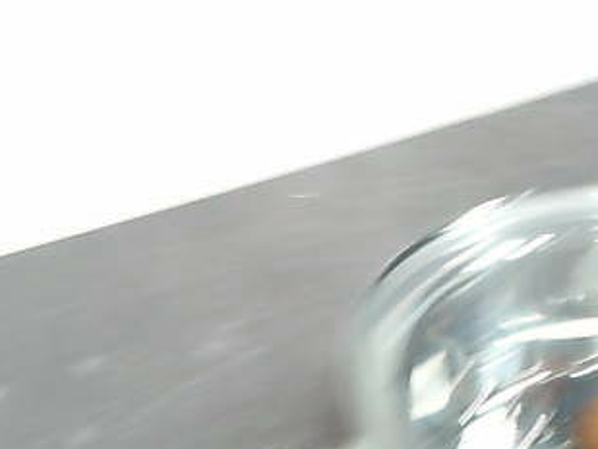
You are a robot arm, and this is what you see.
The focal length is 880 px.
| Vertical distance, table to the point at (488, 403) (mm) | 68 |
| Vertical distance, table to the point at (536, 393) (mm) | 58 |
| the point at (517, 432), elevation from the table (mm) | 50 |
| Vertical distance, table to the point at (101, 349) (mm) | 0 |
